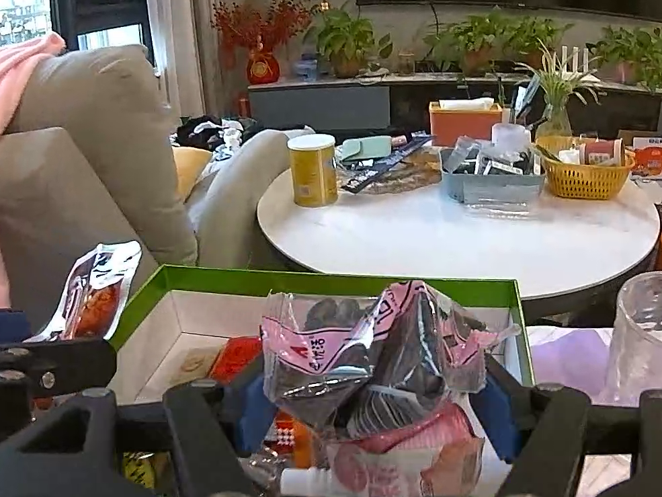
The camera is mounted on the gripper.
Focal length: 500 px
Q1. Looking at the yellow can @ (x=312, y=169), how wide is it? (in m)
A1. 0.079 metres

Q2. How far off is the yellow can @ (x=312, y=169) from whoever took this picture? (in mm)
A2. 869 millimetres

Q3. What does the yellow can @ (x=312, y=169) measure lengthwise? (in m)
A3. 0.129 metres

